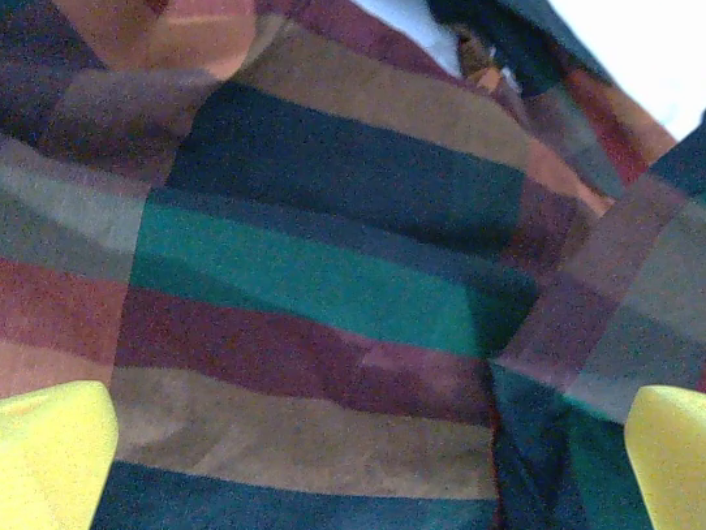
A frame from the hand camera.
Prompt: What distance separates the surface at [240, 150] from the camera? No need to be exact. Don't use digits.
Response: twenty-four centimetres

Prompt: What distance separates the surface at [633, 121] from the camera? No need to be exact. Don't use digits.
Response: thirty-five centimetres

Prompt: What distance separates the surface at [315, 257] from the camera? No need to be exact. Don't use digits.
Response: twenty-one centimetres

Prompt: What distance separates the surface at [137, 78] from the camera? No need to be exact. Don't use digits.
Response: twenty-two centimetres

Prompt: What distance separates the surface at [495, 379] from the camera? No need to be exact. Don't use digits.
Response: twenty-five centimetres

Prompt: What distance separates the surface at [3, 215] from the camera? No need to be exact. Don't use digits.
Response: eighteen centimetres

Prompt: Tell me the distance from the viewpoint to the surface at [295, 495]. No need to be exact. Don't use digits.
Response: twenty centimetres

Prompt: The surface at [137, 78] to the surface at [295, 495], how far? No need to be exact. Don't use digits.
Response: eighteen centimetres

